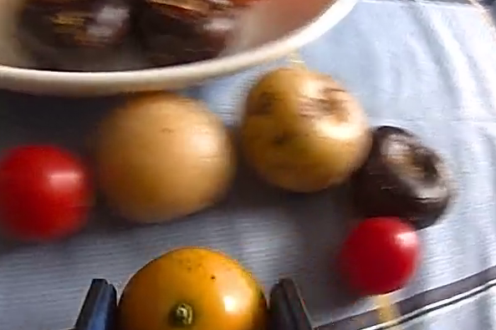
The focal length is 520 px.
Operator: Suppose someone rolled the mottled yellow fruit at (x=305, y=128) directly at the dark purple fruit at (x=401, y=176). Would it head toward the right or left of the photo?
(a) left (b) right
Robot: b
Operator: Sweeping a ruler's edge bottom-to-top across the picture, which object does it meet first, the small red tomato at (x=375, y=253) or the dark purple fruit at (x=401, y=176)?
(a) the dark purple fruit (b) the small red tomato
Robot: b
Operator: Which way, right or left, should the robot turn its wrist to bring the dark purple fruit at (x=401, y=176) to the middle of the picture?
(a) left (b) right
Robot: b
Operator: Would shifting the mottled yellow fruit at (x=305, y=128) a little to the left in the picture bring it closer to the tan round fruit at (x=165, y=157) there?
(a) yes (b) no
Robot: a
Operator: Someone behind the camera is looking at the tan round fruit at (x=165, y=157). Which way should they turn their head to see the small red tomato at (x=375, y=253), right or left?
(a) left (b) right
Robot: b
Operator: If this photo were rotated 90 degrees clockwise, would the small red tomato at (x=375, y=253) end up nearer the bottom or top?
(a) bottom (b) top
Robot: a
